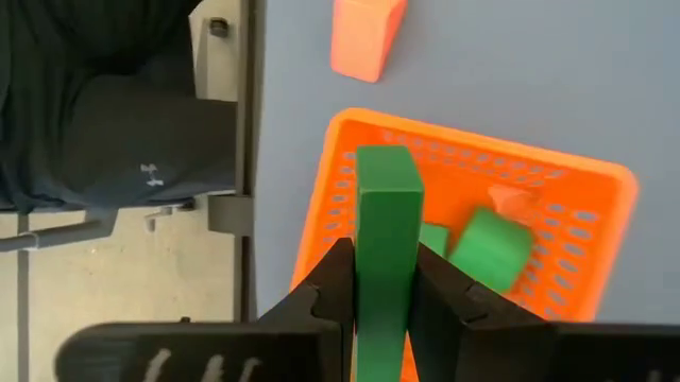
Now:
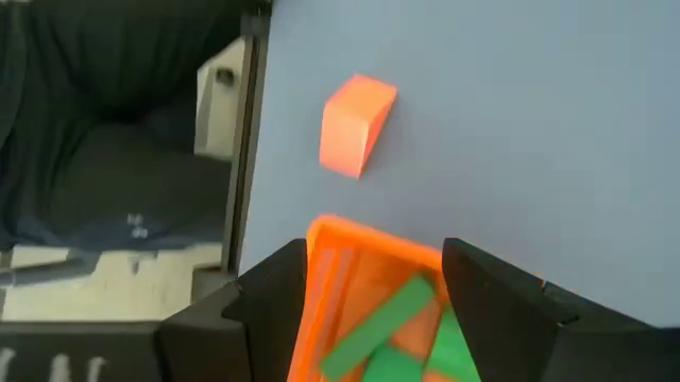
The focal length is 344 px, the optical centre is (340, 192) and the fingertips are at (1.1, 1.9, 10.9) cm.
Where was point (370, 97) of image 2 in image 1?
out of view
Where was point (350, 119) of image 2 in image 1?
[365, 7]
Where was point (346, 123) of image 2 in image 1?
[361, 16]
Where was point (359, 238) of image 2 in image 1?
[385, 129]
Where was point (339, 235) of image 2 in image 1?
[364, 129]
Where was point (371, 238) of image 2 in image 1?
[397, 129]
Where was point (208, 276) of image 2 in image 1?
[223, 201]
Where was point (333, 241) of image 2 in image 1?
[357, 138]
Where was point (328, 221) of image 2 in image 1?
[352, 114]
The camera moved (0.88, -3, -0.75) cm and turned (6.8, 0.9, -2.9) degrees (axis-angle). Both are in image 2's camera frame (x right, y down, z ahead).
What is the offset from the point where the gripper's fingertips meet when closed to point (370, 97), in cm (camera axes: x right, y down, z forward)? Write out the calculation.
Match in image 1: out of view, so can't triangulate
Depth by eye ≈ 19.5 cm
Right of the camera = (x - centre x) * depth / focal length = (370 - 340) * 19.5 / 344 = 1.7 cm
Down from the camera = (y - centre y) * depth / focal length = (97 - 192) * 19.5 / 344 = -5.4 cm
From the fingertips = (right, down, depth) - fingertips = (1.7, -5.4, 19.5) - (1.1, 1.9, 10.9) = (0.6, -7.3, 8.6) cm
Between the fingers? no
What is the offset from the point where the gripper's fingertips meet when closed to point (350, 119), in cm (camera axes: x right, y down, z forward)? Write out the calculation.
Match in image 1: (365, 7)
Lens distortion: small
Without the rotation = (365, 7) rotated by (-6.8, -0.9, 2.9) degrees = (366, 58)
Parallax in y = 58 - 119 = -61 px
Pixels from centre = 58 - 192 = -134 px
Depth = (focal length * move down - pixels from centre * move ahead) / parallax = (344 * (-3) - (-134) * (-0.75)) / (-61) = (-1032 - 100.5) / (-61) = -1132.5 / (-61) = 18.6 cm
Right of the camera = (x - centre x) * depth / focal length = (350 - 340) * 18.6 / 344 = 0.5 cm
Down from the camera = (y - centre y) * depth / focal length = (119 - 192) * 18.6 / 344 = -3.9 cm
From the fingertips = (right, down, depth) - fingertips = (0.5, -3.9, 18.6) - (1.1, 1.9, 10.9) = (-0.6, -5.8, 7.7) cm
Between the fingers? no
